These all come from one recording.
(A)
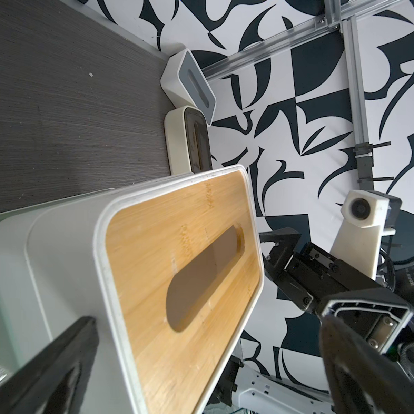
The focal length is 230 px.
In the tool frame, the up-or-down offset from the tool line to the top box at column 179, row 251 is 0.2 centimeters up.
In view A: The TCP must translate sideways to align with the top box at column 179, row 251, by 1.3 centimeters left.
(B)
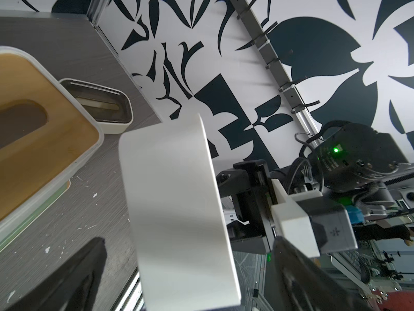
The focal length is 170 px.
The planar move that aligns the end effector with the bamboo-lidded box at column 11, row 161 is 14.2 centimeters left and 1.6 centimeters up.
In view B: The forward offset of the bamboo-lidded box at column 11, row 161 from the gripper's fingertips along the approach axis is 6.1 centimeters.
